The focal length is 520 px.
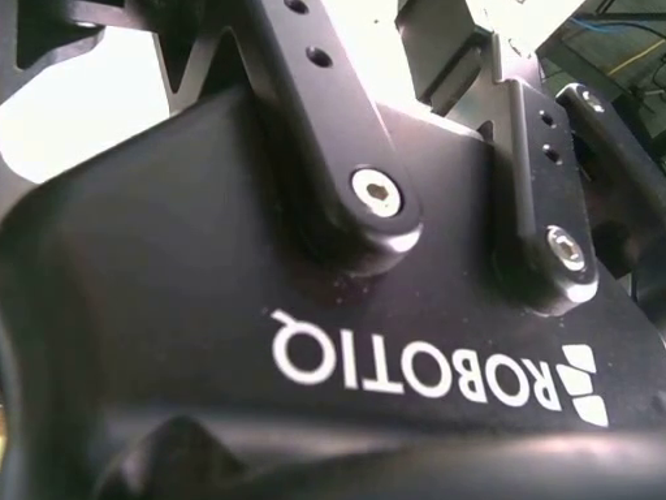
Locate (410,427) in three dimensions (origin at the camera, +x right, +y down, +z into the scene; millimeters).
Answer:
(10, 23, 67)

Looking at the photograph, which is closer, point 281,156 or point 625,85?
point 281,156

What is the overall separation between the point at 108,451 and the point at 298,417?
0.067ft

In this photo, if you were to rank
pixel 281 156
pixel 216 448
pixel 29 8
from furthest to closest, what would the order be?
pixel 29 8, pixel 281 156, pixel 216 448

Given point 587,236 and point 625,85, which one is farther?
point 625,85

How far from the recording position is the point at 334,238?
71mm

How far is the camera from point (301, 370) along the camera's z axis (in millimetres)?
65

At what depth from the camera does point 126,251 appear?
64 mm

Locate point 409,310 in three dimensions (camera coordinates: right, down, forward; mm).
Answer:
(11, 9, 76)

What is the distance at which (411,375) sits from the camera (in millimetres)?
71

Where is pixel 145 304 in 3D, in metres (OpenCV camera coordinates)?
(-0.022, 0.006, 0.061)

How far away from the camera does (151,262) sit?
6.4cm

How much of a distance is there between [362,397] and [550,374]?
35mm

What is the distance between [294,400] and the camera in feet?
0.204

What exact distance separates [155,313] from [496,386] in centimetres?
4.9

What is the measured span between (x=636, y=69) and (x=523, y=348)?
179.0 centimetres

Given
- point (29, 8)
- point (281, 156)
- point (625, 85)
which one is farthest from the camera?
point (625, 85)

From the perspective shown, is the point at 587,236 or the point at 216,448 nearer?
the point at 216,448

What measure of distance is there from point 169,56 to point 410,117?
64 mm

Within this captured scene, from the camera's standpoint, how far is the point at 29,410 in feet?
0.188

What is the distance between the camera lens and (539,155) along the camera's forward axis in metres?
0.102

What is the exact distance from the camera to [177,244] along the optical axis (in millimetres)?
67

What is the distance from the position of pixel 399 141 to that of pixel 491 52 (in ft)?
0.185
